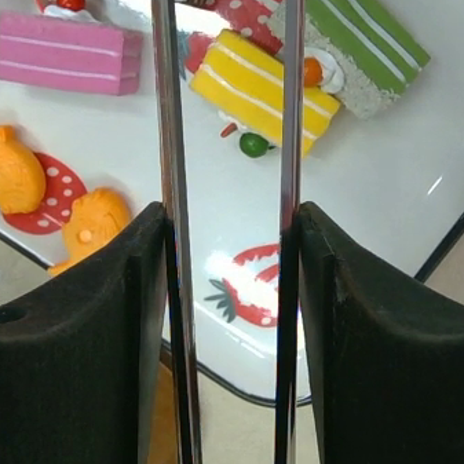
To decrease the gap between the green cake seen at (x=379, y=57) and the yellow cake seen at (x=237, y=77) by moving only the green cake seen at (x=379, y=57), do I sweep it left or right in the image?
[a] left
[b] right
[a]
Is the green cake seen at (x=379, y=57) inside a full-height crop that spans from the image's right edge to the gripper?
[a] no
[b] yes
[b]
